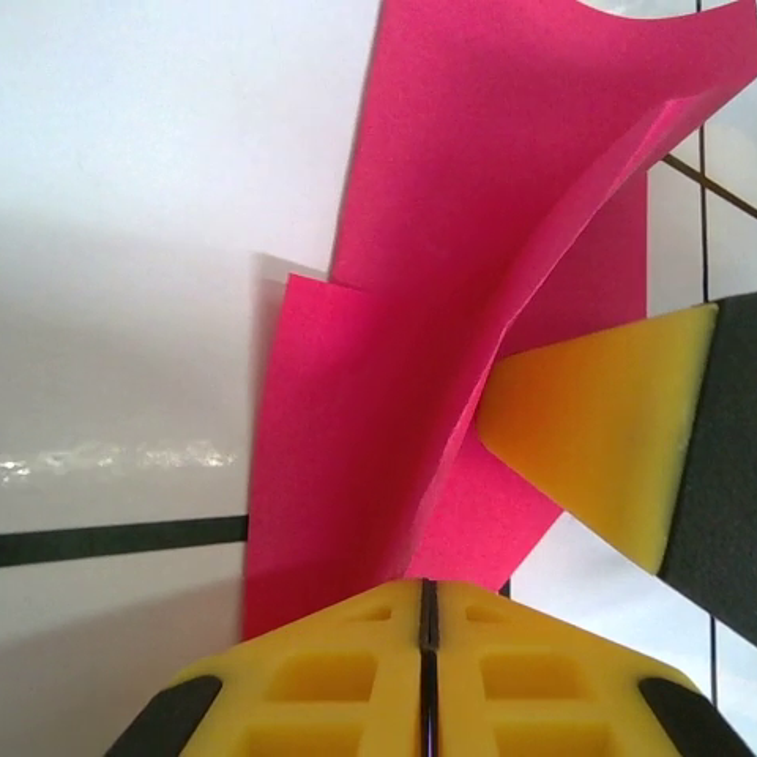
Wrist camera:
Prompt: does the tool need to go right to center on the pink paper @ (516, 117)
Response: Yes

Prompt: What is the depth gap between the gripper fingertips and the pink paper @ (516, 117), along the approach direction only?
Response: 2.7 inches forward.

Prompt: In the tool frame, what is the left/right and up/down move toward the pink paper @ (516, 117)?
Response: 0.7 inches right and 2.5 inches up.

